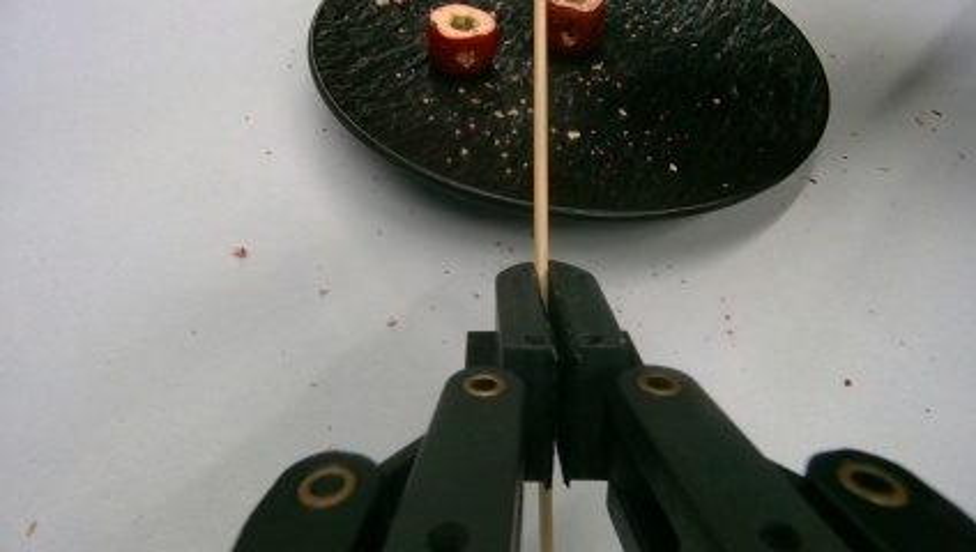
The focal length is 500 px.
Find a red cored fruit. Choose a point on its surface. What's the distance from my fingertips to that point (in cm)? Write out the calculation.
Where the fingertips would meet: at (531, 309), depth ≈ 11.4 cm
Red cored fruit: at (461, 28), depth ≈ 20.4 cm
Forward = object depth - fingertip depth = 20.4 - 11.4 = 9.0 cm
Right of the fingertips ≈ -2.1 cm
Down from the fingertips ≈ -10.9 cm
Straight-line distance = √(forward² + right² + down²) = √(9.0² + (-2.1)² + (-10.9)²) = 14.3 cm
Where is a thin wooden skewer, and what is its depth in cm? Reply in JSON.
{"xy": [539, 270], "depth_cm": 9.9}
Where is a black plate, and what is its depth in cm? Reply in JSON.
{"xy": [689, 109], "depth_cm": 20.0}
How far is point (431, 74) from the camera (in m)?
0.204
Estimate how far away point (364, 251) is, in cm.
16.4
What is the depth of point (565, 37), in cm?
21.4
